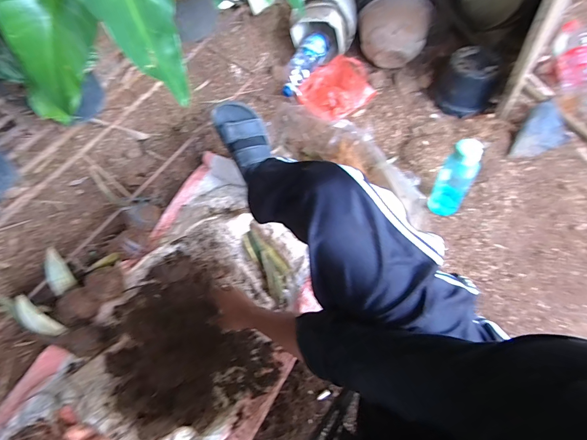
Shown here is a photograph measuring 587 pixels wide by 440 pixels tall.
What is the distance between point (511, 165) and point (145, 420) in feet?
3.53

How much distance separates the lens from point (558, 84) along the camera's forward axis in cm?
93.0

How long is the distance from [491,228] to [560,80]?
52.8cm

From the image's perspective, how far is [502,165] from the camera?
2.799 ft

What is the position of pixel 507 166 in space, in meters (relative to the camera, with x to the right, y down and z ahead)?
(0.575, -0.144, 0.853)

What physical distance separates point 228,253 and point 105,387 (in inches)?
15.64

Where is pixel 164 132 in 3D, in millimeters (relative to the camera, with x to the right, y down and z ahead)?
(-402, -271, 979)

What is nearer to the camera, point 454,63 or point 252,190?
point 252,190

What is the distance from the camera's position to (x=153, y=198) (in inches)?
34.50

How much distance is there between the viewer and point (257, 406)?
0.69 metres

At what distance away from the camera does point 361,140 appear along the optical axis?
0.83 metres

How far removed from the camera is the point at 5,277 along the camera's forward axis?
0.84 meters

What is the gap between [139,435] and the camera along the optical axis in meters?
0.68

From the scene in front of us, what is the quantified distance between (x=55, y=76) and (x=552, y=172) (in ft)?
3.59

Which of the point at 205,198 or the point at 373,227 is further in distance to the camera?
the point at 205,198

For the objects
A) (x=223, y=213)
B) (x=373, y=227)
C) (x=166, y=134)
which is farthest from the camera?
(x=166, y=134)

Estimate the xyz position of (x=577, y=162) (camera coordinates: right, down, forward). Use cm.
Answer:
(75.3, -15.3, 84.1)

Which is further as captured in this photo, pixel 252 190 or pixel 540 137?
pixel 540 137

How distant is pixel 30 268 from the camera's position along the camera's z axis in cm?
84.5

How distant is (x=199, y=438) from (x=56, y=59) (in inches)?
28.29

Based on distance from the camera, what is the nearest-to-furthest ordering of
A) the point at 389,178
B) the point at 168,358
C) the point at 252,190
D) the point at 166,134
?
the point at 252,190
the point at 168,358
the point at 389,178
the point at 166,134

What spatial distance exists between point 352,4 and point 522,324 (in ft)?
3.25

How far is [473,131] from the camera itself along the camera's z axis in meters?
0.88
